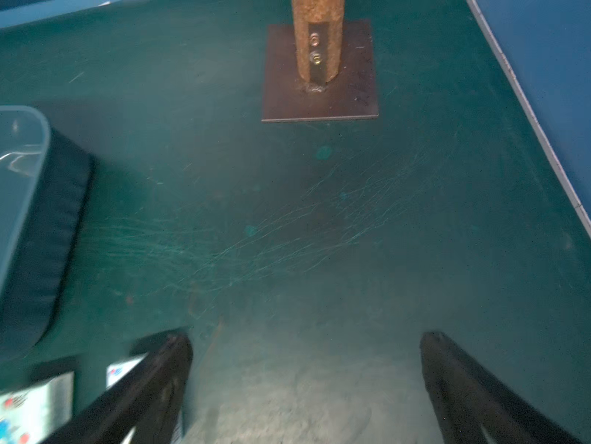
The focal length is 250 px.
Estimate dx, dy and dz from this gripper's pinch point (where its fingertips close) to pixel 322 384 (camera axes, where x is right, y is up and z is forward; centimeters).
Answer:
(2.3, -9.4, 14.0)

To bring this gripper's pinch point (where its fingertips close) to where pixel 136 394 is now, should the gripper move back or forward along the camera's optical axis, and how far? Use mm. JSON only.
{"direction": "back", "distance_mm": 27}

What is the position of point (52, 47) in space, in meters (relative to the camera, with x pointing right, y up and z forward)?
(-0.366, 0.244, 0.369)

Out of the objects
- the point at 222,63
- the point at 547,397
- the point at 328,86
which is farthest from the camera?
the point at 222,63

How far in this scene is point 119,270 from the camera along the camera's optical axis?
0.918ft

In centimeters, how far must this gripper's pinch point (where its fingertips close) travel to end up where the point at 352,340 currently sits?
16.6

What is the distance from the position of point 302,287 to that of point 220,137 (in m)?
0.198

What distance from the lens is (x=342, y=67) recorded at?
12.53 inches

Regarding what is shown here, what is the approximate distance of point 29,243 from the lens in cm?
24.0

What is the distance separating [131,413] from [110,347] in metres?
0.250

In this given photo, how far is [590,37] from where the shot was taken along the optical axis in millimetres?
230

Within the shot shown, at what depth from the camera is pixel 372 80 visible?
309mm

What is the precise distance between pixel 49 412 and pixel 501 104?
21.58 inches

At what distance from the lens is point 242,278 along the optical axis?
267mm

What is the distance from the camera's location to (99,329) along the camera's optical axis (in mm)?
267

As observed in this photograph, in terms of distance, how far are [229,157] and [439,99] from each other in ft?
0.875

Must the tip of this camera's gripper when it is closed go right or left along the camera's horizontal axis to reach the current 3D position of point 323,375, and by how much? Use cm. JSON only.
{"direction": "right", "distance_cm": 2.4}

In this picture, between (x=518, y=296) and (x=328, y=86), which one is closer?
(x=518, y=296)

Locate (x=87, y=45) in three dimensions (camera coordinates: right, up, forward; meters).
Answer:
(-0.310, 0.245, 0.364)

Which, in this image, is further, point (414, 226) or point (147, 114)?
point (147, 114)

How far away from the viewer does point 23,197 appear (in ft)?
1.008

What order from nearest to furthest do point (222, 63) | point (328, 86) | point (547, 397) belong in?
point (547, 397), point (328, 86), point (222, 63)

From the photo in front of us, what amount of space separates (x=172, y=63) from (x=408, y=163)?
342 millimetres

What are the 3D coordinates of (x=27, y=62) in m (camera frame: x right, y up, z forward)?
(-0.399, 0.220, 0.366)

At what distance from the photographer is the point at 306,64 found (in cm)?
29.1

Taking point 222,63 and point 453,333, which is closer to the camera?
point 453,333

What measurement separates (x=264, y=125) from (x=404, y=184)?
0.589ft
